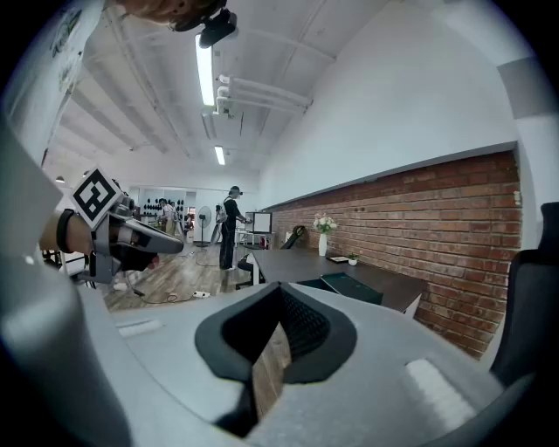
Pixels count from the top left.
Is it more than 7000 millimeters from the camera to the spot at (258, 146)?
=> no
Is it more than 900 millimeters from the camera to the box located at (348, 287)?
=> no
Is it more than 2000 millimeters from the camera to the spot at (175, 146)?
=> yes
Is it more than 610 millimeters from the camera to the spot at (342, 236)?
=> yes
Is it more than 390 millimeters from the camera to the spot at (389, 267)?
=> yes
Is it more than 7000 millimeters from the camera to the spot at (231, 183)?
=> no
